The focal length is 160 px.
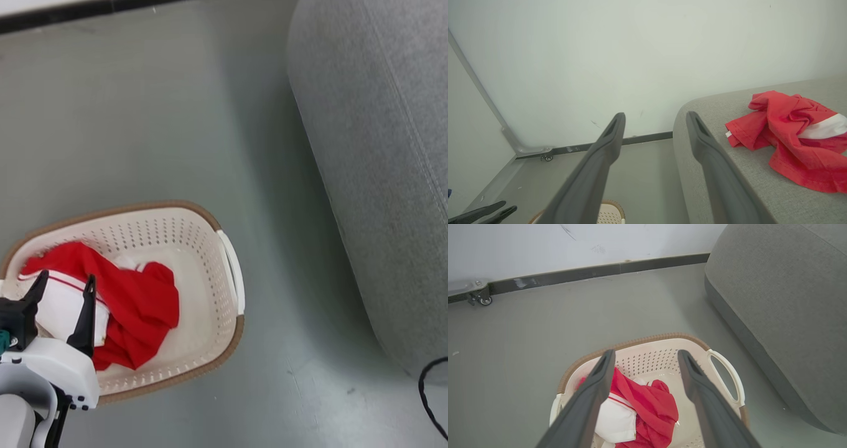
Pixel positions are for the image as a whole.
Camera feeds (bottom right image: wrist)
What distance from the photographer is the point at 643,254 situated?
2.172 ft

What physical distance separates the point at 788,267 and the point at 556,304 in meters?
0.66

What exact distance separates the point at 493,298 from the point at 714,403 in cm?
77.2

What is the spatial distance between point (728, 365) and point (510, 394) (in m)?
0.52

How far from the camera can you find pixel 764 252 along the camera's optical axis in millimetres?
344

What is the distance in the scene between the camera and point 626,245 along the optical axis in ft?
1.99

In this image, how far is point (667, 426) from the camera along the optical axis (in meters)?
0.32

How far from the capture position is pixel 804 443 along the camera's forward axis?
0.38 m

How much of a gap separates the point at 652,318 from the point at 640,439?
0.38 m

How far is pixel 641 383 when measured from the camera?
40.1 centimetres

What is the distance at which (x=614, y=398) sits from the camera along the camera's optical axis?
1.109 ft

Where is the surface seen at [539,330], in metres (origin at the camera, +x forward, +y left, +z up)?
(0.494, 0.341, 0.016)

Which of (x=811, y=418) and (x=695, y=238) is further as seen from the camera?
(x=695, y=238)

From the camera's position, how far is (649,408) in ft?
1.08

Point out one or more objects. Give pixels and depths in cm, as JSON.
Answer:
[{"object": "black baseboard", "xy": [588, 274], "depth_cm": 63.8}, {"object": "basket", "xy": [656, 361], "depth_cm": 40.3}, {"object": "small caster wheel", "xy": [484, 300], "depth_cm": 50.9}]

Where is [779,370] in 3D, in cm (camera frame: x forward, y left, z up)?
(36.3, -32.3, -8.4)

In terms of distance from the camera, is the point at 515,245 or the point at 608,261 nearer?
the point at 515,245

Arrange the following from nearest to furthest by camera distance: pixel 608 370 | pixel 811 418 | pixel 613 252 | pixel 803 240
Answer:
1. pixel 608 370
2. pixel 803 240
3. pixel 811 418
4. pixel 613 252
